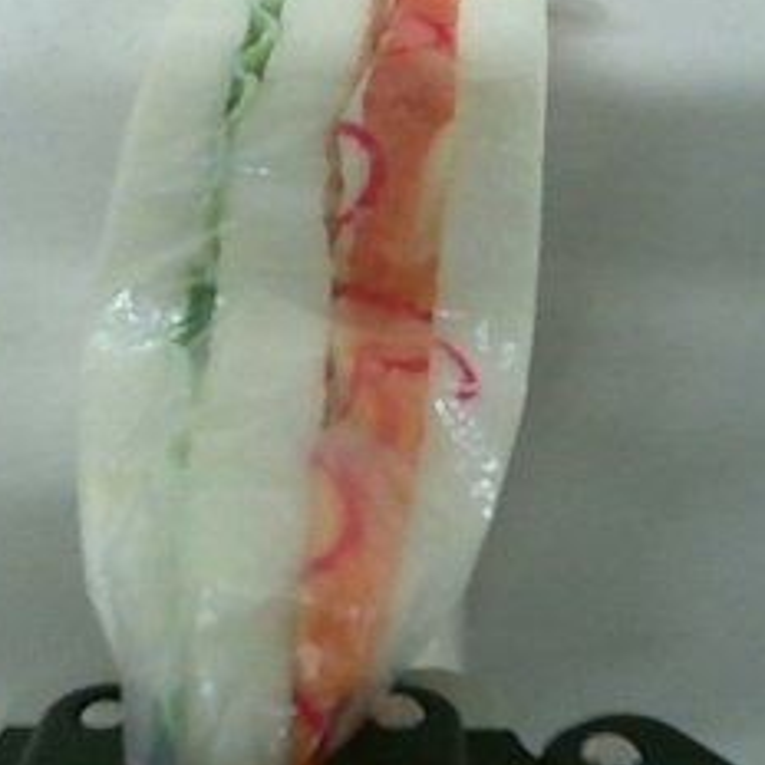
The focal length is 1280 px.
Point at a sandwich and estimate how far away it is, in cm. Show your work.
Location: (311, 354)
Endpoints: (84, 381), (516, 432)
Apparent size = √((516 − 84)² + (432 − 381)²) = 435 px
True size ≈ 4.5 cm
Depth = focal length × true size ÷ apparent size = 1280 × 4.5 ÷ 435 = 13.2 cm
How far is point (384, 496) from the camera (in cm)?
12.4
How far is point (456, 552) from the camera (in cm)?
12.5
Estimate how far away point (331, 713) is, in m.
0.11
